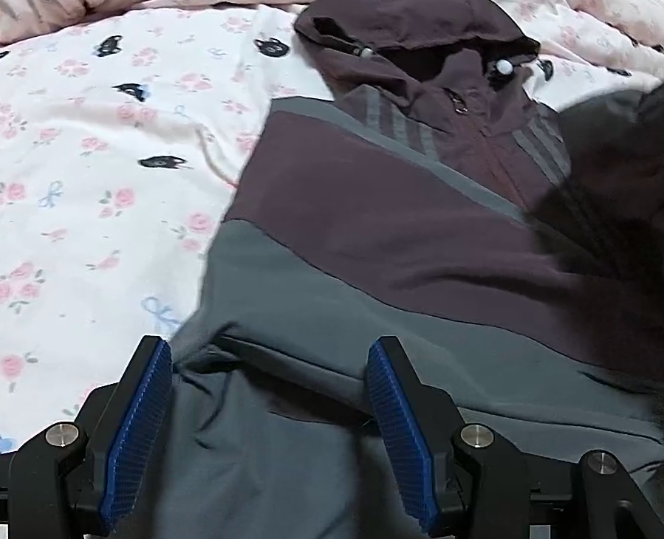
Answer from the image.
The estimated depth of the surface at (481, 40) from the camera is 35.8 cm.
The distance from the surface at (569, 182) to the surface at (166, 438) is 27.3 cm.
Between the surface at (481, 40) and the surface at (250, 416), the distance is 36.9 cm.
